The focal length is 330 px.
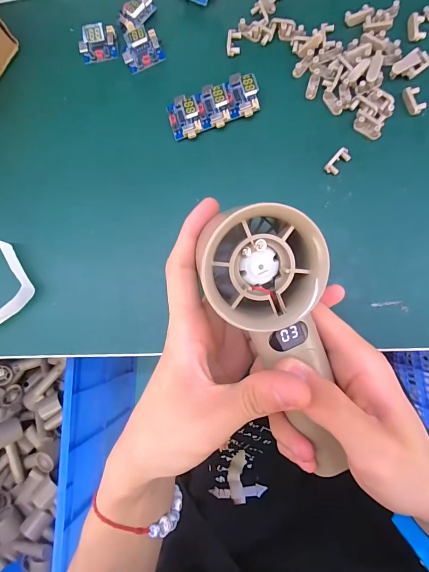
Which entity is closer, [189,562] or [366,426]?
[366,426]

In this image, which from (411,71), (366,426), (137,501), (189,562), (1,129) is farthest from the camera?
(189,562)

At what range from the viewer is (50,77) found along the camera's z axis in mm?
274

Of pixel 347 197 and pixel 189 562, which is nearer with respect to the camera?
pixel 347 197

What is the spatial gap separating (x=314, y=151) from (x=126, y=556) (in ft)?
1.032

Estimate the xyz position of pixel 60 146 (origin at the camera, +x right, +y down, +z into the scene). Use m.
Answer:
(-0.125, -0.113, 0.270)

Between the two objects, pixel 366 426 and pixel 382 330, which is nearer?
pixel 366 426

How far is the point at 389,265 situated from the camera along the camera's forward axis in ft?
0.739

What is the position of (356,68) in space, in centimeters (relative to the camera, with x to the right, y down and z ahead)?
(9.7, -14.9, 22.9)

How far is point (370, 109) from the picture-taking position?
0.748ft

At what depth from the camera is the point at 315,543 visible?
297mm

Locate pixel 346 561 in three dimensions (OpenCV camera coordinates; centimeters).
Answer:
(11.4, 23.7, 28.8)

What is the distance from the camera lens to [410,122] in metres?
0.226

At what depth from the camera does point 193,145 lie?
25.0 centimetres

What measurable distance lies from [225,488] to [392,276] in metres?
0.242

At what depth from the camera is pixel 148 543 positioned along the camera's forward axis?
9.69 inches

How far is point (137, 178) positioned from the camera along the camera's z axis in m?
0.264

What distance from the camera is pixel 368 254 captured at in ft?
0.744

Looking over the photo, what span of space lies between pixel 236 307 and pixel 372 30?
0.225 meters

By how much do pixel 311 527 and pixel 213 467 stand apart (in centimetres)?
10.2

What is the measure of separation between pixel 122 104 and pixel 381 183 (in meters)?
0.203

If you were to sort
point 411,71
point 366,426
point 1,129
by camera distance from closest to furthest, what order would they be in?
point 366,426 → point 411,71 → point 1,129

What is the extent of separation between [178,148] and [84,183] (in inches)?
3.34
